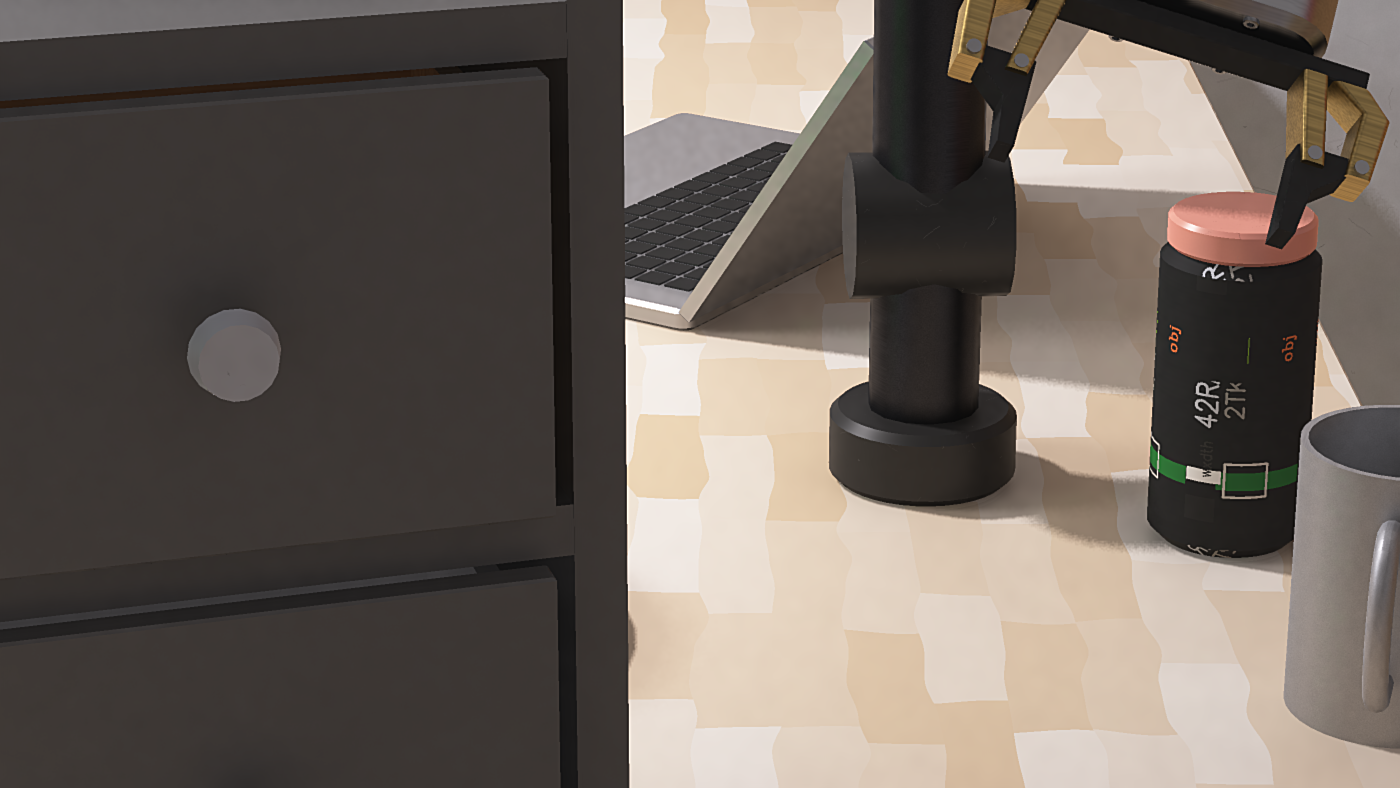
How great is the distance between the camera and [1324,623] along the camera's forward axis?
1.326 m

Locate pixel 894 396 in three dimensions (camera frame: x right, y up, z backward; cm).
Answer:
(9.0, -0.1, -156.1)

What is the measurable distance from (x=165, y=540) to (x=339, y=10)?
0.170m

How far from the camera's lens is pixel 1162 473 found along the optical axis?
150.4 cm

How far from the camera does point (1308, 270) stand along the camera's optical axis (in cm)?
146.2

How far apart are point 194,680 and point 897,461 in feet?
1.827

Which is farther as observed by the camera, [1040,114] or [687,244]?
[1040,114]

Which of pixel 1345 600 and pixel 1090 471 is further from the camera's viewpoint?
pixel 1090 471

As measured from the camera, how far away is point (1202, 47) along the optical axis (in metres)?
1.040

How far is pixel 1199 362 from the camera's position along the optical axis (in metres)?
1.471

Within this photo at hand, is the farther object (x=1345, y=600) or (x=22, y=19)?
(x=1345, y=600)

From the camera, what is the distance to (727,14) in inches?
95.12

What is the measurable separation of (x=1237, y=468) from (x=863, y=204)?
0.204 meters

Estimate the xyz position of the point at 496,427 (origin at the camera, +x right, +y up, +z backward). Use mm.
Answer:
(-63, -10, -1054)

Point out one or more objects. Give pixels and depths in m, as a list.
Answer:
- jar (1231, 375): 1.467 m

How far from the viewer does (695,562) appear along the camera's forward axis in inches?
59.00

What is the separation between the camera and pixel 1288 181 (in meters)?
1.026

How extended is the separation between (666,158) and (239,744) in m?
1.013
